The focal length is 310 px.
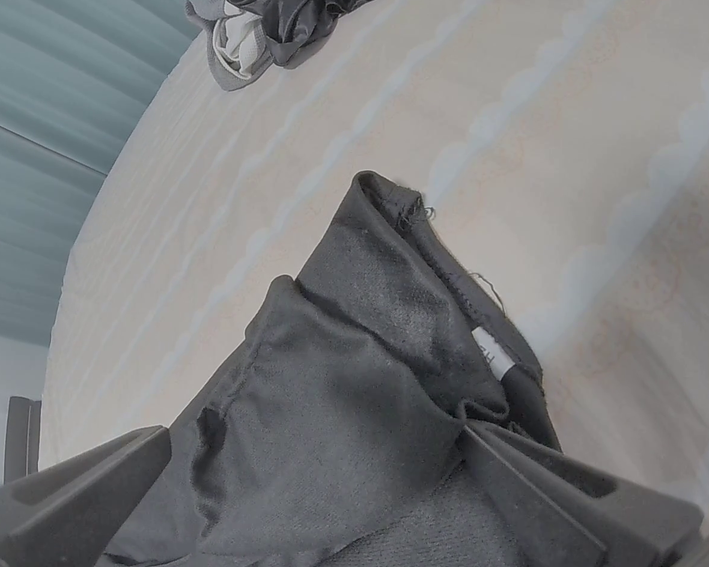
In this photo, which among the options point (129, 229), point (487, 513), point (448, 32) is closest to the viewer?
point (487, 513)

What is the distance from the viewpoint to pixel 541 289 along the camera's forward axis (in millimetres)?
107

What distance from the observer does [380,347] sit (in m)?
0.125

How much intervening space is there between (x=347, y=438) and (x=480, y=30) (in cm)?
22.7

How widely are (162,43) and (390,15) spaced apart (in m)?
1.371

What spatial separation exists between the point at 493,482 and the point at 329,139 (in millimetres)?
200

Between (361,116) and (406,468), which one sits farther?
(361,116)

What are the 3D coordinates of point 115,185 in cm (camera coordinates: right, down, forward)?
(-69.8, -29.3, 72.8)

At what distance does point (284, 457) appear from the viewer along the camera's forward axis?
133mm

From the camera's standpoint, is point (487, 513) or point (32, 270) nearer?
point (487, 513)

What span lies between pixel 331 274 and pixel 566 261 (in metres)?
0.100

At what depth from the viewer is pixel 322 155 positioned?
0.195 m

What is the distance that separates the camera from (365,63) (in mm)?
199

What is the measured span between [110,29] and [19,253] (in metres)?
1.357

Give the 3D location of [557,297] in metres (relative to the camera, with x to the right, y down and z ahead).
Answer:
(0.073, 0.005, 0.103)

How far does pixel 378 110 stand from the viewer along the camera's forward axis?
0.177 m

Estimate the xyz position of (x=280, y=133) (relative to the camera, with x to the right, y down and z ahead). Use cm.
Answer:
(-5.7, -12.3, 23.4)

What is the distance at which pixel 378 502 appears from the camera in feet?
0.338

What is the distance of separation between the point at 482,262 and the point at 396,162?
0.236 feet

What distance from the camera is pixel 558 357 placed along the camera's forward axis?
0.098 metres

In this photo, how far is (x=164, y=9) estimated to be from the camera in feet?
2.785

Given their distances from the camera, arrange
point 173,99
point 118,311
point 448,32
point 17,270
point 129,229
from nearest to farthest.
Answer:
point 448,32, point 118,311, point 129,229, point 173,99, point 17,270

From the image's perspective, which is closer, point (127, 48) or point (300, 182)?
point (300, 182)
